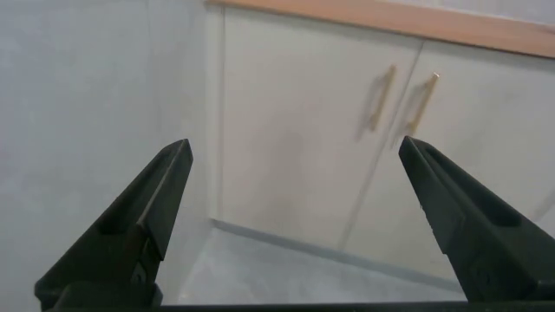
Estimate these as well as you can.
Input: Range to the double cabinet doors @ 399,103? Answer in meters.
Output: It's about 0.588 meters away.
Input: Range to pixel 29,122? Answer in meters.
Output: It's about 0.284 meters away.
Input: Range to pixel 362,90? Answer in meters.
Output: It's about 0.589 meters away.
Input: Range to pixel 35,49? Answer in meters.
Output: It's about 0.273 meters away.
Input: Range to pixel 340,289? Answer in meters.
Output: It's about 0.898 meters away.
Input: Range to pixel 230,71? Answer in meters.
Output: It's about 0.620 meters away.
